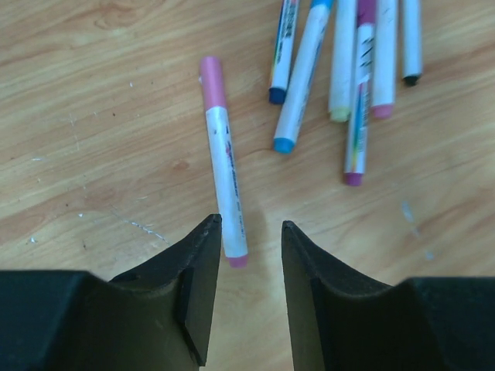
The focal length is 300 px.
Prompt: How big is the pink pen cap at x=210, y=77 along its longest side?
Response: Roughly 0.030 m.

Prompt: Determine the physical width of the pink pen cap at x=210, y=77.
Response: Just about 0.012 m.

